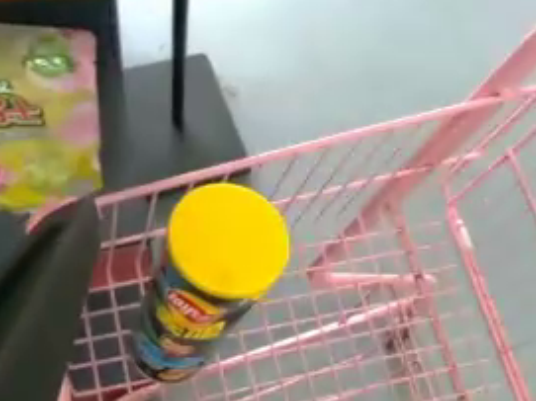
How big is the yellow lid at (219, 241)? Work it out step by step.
Physical size ≈ 6.5 cm
Edges: (169, 241), (287, 241)
Size in the image = 287 − 169 = 118 px
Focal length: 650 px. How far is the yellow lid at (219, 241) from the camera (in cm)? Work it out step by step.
Distance = focal length × physical size / size in the image = 650 × 6.5 / 118 = 35.8 cm
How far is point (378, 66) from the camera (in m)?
1.478
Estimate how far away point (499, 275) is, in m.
1.313
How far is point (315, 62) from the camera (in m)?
1.456
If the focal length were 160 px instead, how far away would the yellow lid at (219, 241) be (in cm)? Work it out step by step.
Distance = focal length × physical size / size in the image = 160 × 6.5 / 118 = 8.8 cm
